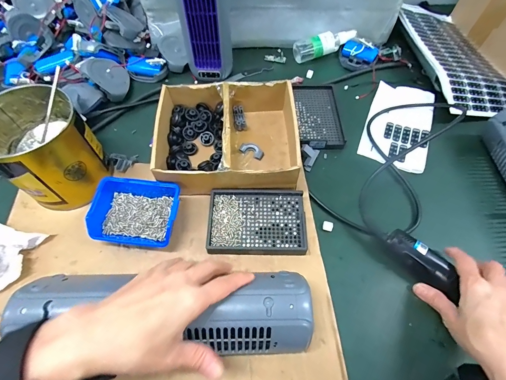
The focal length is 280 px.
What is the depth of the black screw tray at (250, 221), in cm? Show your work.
Endpoints: (208, 221), (305, 221)
True size ≈ 13.7 cm
Apparent size = 305 - 208 = 97 px
Distance from the camera = focal length * true size / apparent size = 280 * 13.7 / 97 = 39.5 cm
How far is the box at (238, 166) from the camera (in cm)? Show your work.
Endpoints: (152, 143), (300, 143)
True size ≈ 23.0 cm
Apparent size = 300 - 152 = 148 px
Distance from the camera = focal length * true size / apparent size = 280 * 23.0 / 148 = 43.5 cm
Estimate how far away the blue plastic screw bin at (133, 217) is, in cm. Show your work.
Endpoints: (87, 212), (177, 212)
True size ≈ 12.4 cm
Apparent size = 177 - 87 = 90 px
Distance from the camera = focal length * true size / apparent size = 280 * 12.4 / 90 = 38.6 cm
